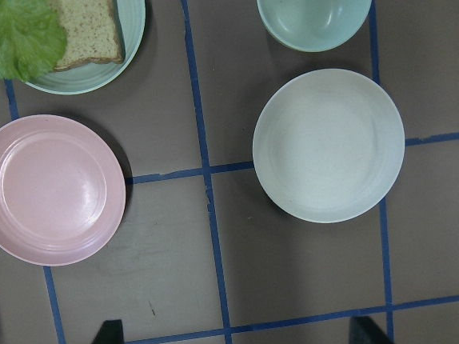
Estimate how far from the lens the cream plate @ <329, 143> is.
50.0 cm

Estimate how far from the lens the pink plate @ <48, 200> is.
50.6 cm

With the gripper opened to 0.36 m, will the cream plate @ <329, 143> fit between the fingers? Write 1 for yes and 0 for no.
1

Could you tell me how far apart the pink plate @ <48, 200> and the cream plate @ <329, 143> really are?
38.5 cm

